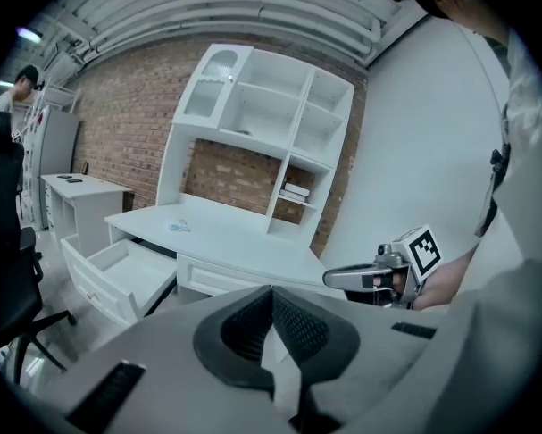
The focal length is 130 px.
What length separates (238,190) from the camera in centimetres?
101.1

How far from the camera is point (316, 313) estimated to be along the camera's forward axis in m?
0.059

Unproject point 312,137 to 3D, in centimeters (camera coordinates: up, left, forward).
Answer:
(59.5, -31.1, 89.6)

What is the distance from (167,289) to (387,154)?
1.360 m

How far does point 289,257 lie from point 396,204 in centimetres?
66.7

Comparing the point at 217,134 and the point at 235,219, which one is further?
the point at 235,219

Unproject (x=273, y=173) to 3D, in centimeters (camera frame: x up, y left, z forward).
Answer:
(33.1, -2.0, 100.1)

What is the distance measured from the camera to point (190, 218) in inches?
27.20

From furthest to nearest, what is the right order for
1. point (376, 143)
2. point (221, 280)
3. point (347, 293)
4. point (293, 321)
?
1. point (376, 143)
2. point (221, 280)
3. point (347, 293)
4. point (293, 321)

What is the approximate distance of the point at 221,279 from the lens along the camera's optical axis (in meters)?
0.437

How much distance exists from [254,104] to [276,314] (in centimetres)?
110.6

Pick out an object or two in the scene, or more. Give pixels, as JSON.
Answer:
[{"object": "drawer", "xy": [120, 273]}]

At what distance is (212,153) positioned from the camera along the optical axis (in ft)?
3.065

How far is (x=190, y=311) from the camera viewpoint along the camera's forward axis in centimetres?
5.6

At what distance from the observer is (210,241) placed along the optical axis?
20.38 inches

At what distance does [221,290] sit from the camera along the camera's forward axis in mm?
448

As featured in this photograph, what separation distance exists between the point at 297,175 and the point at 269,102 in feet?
1.815
